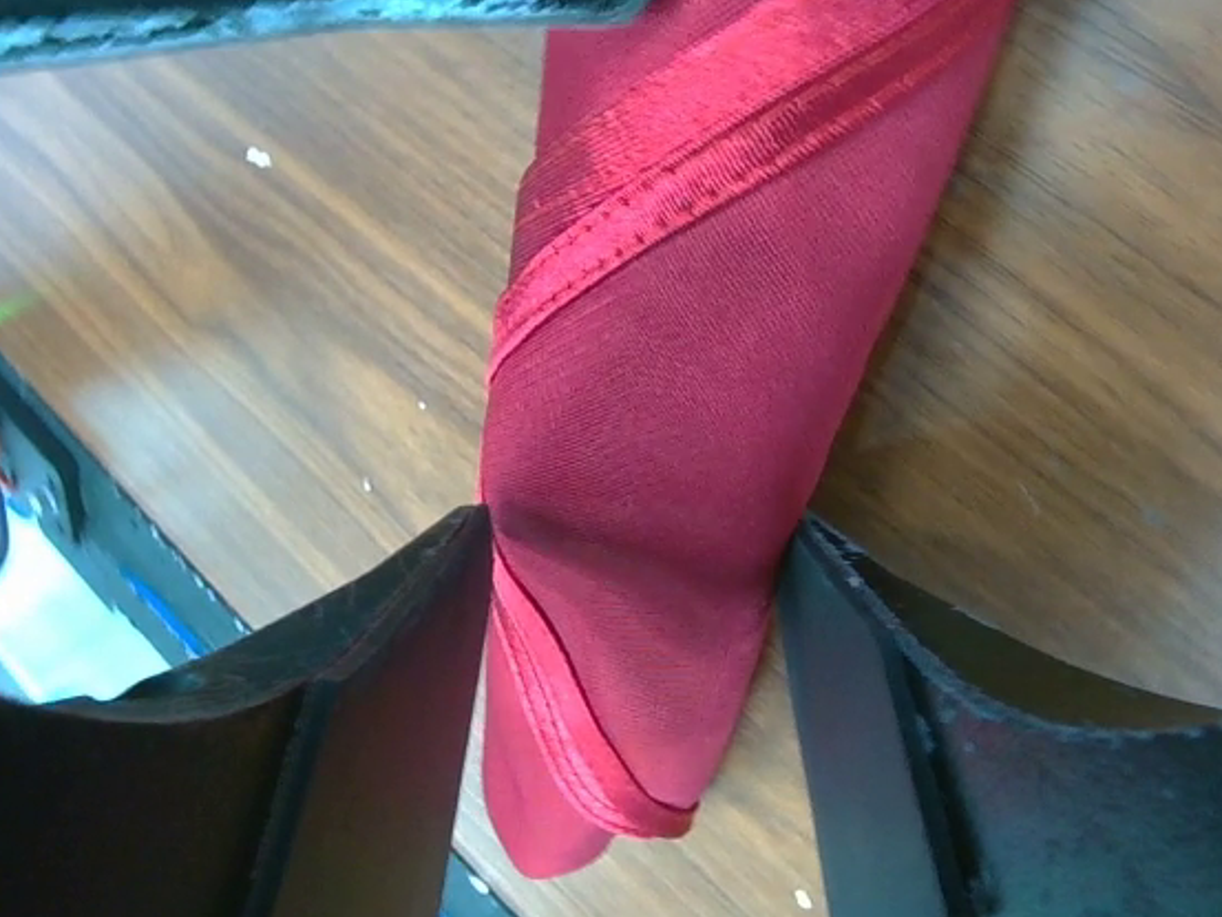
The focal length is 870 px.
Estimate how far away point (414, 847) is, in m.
0.101
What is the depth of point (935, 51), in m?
0.090
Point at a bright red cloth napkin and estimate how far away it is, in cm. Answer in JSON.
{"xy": [745, 149], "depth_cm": 9.8}
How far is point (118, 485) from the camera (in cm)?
37.5
